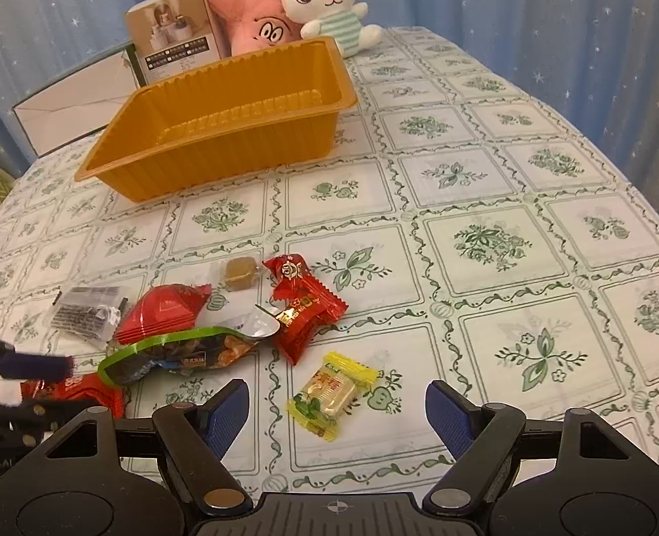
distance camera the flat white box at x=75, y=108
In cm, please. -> Approx. 52.5 centimetres.
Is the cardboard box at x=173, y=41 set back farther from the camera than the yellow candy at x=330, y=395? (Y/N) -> Y.
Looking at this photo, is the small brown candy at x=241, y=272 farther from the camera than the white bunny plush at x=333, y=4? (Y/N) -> N.
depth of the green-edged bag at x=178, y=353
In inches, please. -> Approx. 7.9 inches.
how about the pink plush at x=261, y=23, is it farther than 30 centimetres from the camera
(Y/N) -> Y.
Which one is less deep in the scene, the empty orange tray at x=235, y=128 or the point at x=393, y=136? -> The empty orange tray at x=235, y=128.
